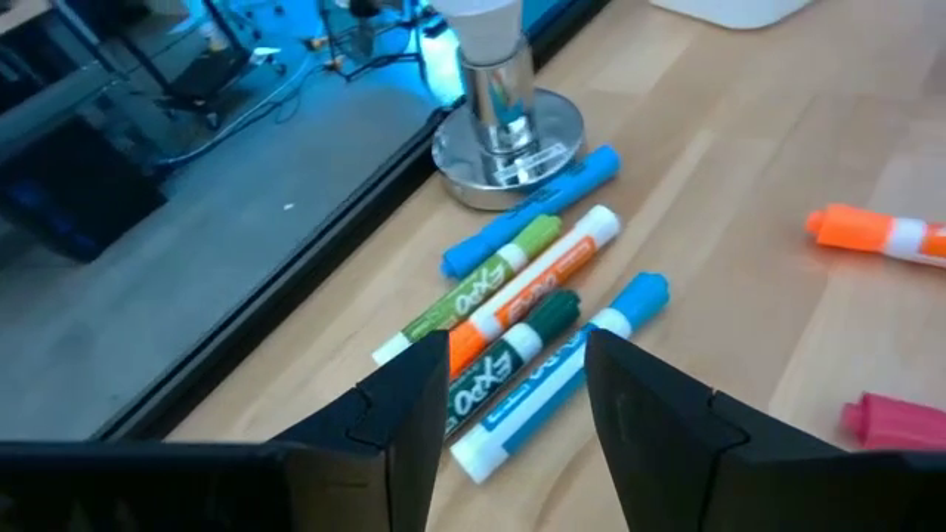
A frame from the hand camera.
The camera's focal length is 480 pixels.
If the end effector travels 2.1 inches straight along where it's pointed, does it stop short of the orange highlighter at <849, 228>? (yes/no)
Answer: Yes.
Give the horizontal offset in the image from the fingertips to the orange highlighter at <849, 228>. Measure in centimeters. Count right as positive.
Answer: 15.1
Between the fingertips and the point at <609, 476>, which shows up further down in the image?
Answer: The point at <609, 476>.
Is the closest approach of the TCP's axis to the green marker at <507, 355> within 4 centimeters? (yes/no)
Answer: No.
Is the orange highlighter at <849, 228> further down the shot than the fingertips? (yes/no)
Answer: No.
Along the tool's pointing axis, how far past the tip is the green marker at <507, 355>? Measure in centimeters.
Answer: 9.0
